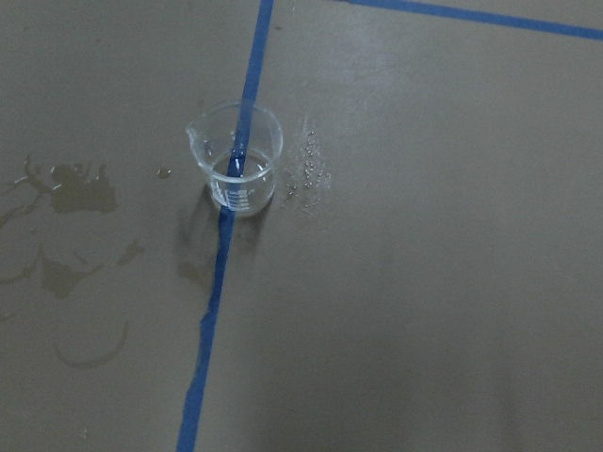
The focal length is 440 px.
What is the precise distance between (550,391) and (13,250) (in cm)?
34.1

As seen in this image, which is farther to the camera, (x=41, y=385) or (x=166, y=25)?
(x=166, y=25)

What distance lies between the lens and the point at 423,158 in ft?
1.000

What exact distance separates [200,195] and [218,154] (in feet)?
0.102

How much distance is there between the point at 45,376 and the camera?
0.249 meters

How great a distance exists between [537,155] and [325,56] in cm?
16.9

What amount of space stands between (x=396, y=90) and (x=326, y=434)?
0.774ft

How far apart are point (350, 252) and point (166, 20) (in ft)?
0.719

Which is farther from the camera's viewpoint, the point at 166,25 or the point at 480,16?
the point at 480,16

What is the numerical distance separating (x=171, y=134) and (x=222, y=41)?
82 millimetres

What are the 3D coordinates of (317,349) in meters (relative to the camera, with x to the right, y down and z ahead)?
(0.009, 0.076, 0.264)

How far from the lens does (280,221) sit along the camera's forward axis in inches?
11.20

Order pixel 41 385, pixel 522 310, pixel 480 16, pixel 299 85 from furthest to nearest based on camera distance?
pixel 480 16
pixel 299 85
pixel 522 310
pixel 41 385

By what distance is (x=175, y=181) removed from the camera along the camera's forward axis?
28.8 cm

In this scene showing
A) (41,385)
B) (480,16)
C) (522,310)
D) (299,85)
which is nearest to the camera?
(41,385)

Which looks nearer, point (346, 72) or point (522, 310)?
point (522, 310)

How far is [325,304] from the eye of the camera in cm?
27.2

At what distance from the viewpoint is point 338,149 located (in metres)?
0.302

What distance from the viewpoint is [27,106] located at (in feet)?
0.969

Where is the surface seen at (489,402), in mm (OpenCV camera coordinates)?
(113, 108, 263)

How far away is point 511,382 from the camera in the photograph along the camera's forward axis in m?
0.267

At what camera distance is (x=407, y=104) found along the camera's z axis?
316 millimetres

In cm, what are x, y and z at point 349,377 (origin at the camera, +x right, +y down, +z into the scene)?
(2.8, 9.1, 26.1)
